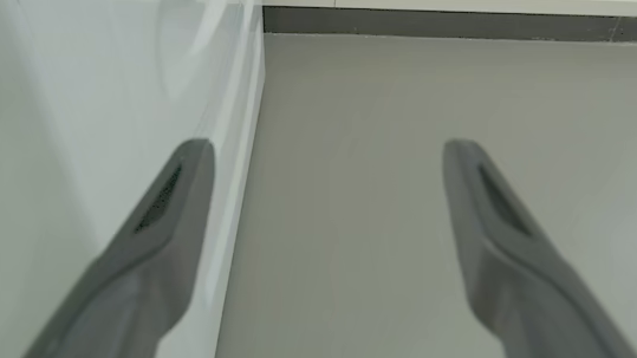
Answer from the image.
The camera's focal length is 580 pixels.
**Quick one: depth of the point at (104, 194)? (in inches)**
8.9in

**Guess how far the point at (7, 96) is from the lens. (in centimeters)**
17.4cm

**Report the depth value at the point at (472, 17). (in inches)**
31.9in

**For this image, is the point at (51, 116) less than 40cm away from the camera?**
yes

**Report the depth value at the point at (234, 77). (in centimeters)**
52.3cm

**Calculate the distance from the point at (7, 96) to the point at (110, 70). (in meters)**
0.055m

